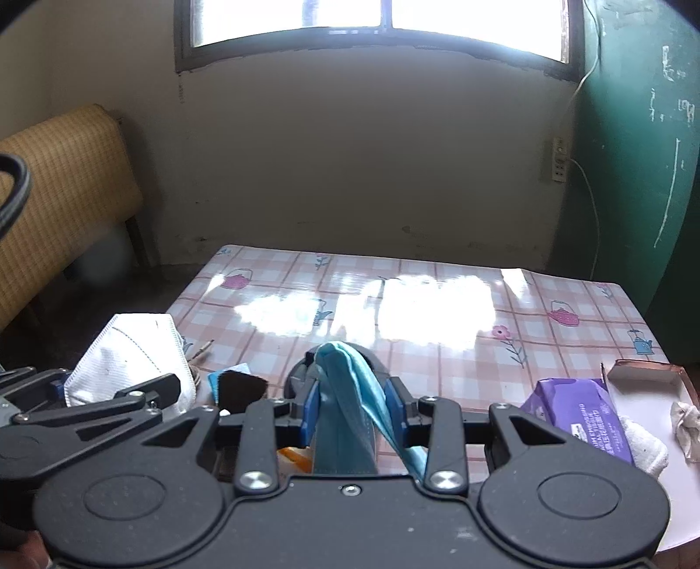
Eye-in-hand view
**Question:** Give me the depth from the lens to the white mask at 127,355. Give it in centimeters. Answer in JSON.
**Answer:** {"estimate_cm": 15.5}

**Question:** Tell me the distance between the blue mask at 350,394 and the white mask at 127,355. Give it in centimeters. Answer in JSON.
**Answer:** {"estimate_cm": 13.2}

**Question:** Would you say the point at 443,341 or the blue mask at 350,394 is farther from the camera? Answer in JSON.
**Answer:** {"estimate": "point at 443,341"}

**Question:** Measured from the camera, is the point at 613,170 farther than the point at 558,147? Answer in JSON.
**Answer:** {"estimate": false}

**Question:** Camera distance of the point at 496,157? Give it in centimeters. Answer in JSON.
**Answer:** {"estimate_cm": 93.8}

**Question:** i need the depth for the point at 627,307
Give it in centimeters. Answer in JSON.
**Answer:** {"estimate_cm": 47.1}

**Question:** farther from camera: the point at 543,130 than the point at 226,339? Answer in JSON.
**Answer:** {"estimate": true}

